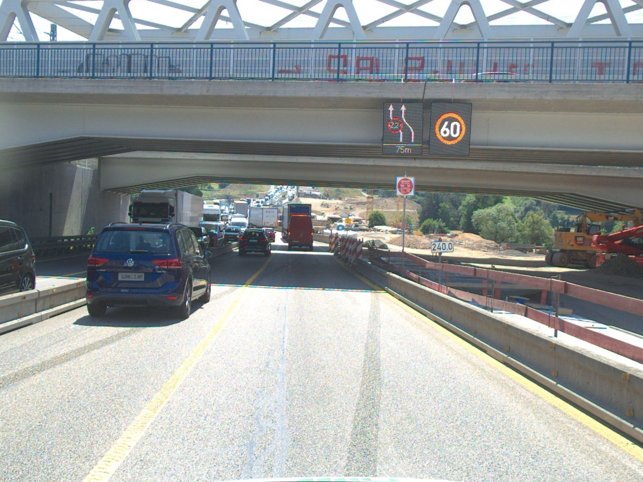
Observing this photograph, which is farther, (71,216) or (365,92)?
(71,216)

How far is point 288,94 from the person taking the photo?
22.5 m

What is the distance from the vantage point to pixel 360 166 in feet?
175

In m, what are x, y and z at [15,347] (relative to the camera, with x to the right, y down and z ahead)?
(-3.99, 1.32, 8.42)

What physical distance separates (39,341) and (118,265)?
1.66 m

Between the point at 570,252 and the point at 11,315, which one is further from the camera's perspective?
the point at 570,252

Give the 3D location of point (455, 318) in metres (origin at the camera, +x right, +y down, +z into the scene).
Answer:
(2.30, 1.27, 11.20)

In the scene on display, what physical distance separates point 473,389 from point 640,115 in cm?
1833

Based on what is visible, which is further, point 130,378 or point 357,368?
point 357,368

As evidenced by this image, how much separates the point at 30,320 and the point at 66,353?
8.13 feet

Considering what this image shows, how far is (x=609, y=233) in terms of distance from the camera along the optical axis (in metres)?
43.7

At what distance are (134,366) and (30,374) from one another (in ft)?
3.64

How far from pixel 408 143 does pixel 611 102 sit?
21.4 ft

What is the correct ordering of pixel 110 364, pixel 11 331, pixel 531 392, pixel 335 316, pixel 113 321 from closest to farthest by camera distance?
pixel 531 392 → pixel 110 364 → pixel 11 331 → pixel 113 321 → pixel 335 316

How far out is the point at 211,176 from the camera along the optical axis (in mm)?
55906

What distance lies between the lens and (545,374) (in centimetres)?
706

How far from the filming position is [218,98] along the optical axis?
925 inches

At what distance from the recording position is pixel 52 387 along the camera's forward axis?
6426 mm

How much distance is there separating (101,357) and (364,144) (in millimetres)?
16545

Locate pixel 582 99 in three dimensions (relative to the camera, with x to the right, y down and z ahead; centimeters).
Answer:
(829, -429, 2065)

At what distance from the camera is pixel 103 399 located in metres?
6.09

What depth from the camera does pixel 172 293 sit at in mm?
10430

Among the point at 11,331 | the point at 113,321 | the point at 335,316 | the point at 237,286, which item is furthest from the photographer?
the point at 237,286
